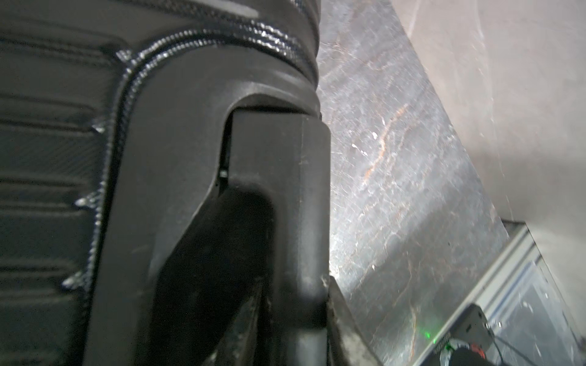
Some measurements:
Query: what depth is the point at (524, 97) at
I need it in cm.
Result: I'd say 34.6cm.
Query: what depth is the point at (57, 46) at
I need it in cm.
Result: I'd say 6.3cm.
Query: what depth is the point at (98, 34) at
I need it in cm.
Result: I'd say 6.5cm.
Query: what depth is the point at (106, 140) at
I need it in cm.
Result: I'd say 6.9cm.
Query: what depth is the point at (400, 59) at
I need it in cm.
Result: I'd say 39.8cm.
